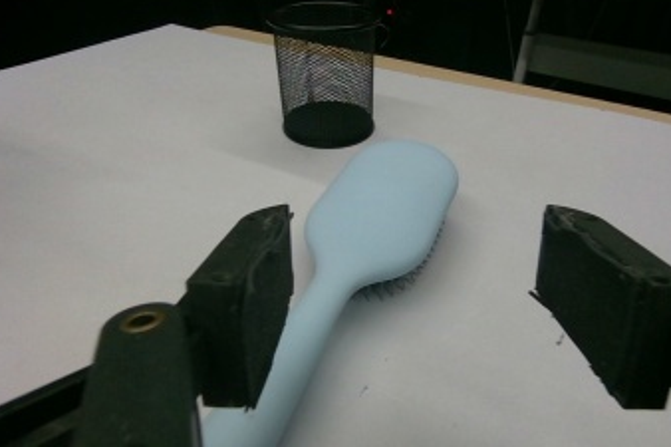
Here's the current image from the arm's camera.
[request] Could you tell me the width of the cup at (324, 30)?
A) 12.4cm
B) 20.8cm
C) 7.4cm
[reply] C
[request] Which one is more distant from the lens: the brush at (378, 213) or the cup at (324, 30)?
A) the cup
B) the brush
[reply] A
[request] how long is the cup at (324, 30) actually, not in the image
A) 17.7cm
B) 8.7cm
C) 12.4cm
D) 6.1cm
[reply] C
